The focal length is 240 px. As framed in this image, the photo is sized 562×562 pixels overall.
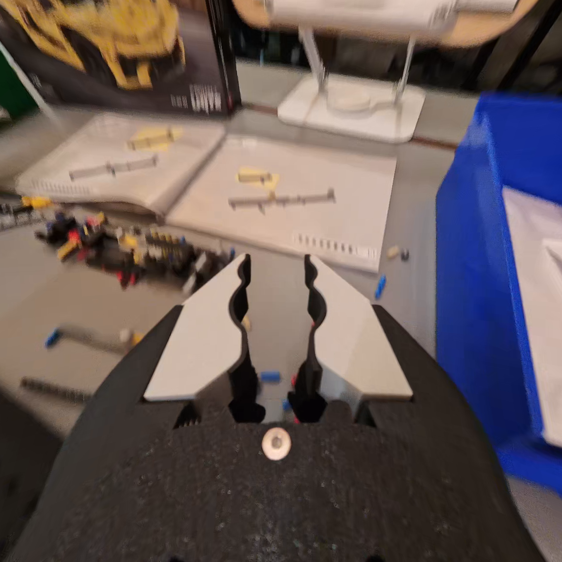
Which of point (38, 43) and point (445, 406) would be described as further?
point (38, 43)

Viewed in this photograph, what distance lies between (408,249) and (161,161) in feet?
1.144

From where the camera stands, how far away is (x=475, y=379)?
13.8 centimetres

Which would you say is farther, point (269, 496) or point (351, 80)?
point (351, 80)

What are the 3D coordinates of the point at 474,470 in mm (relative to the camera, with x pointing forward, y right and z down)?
(49, 40, 39)

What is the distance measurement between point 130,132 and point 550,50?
3.030 meters

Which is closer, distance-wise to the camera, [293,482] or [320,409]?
[293,482]

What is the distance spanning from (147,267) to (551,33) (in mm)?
3445

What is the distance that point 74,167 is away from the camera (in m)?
0.358

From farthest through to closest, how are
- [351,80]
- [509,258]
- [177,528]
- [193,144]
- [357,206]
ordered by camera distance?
[351,80]
[193,144]
[357,206]
[509,258]
[177,528]

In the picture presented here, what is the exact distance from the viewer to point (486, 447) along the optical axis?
0.052 m

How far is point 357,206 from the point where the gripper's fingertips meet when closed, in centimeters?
18.5

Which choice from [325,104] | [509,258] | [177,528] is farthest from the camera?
[325,104]

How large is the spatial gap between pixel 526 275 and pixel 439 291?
2.46 inches

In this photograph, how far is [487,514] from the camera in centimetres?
4.3

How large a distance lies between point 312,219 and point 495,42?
5.917 feet

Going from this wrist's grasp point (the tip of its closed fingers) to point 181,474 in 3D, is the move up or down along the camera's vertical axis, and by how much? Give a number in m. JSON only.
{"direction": "down", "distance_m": 0.052}

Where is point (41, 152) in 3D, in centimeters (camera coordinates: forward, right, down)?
(38.6, -39.3, -21.1)

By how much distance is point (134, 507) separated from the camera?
4.1 cm

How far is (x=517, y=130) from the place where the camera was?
0.741 feet

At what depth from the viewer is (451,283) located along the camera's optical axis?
199mm

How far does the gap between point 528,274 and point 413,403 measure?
22.4cm

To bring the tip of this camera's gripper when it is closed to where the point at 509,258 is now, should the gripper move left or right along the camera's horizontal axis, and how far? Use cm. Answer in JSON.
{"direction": "right", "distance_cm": 12.7}

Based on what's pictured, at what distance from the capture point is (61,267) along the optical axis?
267mm

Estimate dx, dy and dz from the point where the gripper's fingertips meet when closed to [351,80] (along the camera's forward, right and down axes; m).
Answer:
(0.294, 0.135, -0.364)

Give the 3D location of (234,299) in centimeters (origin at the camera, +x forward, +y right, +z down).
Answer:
(9.7, -1.9, 0.8)

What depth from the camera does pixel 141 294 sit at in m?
0.247
